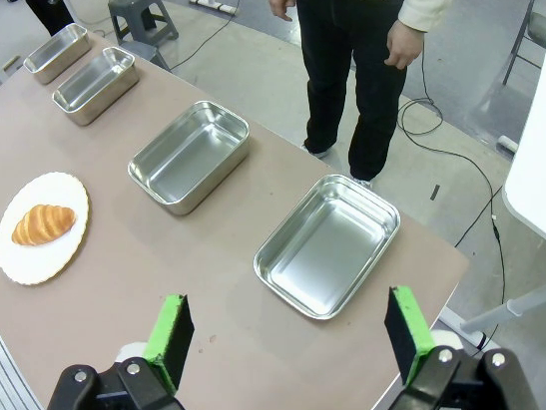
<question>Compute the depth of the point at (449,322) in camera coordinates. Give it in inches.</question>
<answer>I'd say 46.4 in.</answer>
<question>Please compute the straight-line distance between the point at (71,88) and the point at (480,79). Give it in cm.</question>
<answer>I get 210.4 cm.</answer>
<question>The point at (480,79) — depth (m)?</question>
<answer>It's roughly 1.829 m from the lens.</answer>
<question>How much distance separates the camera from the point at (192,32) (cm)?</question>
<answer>Its depth is about 228.8 cm.</answer>
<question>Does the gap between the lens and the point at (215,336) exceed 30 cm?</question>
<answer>yes</answer>
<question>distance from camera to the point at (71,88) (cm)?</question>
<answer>I'd estimate 69.0 cm.</answer>
